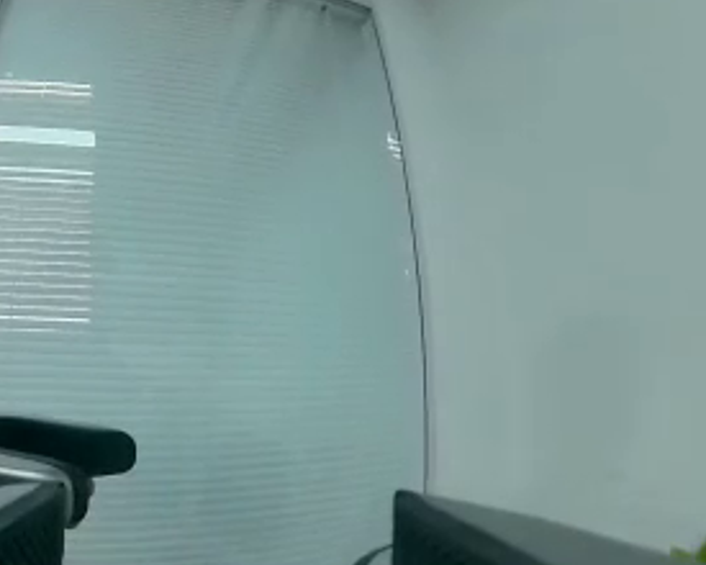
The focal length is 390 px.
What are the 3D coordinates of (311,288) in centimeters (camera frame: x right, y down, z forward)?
(-8.6, 1.3, 84.2)

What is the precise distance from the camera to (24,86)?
58.5 centimetres

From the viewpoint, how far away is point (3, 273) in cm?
50.8

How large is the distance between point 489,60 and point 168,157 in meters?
1.001

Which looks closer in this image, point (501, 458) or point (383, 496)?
point (383, 496)

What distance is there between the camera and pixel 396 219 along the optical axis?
1.015 m

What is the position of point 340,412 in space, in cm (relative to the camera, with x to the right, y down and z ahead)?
(-1.9, 27.6, 81.9)

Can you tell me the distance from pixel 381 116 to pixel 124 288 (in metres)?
0.822

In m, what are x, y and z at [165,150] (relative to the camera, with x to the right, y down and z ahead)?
(-0.375, -0.287, 0.729)

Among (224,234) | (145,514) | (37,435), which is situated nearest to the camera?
(37,435)

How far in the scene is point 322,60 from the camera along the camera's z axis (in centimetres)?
102.5

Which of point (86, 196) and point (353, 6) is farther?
point (353, 6)

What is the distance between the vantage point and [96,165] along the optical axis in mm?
642

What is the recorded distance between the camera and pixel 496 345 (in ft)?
3.561

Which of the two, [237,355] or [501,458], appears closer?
[237,355]

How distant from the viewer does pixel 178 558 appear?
1.879 feet

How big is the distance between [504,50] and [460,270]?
669mm

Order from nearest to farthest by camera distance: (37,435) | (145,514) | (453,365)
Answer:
(37,435), (145,514), (453,365)

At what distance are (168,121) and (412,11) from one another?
1018 mm

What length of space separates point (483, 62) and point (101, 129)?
3.646 ft

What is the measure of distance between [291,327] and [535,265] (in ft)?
2.153

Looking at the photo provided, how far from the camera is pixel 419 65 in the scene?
3.960 feet

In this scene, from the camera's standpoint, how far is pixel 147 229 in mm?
675
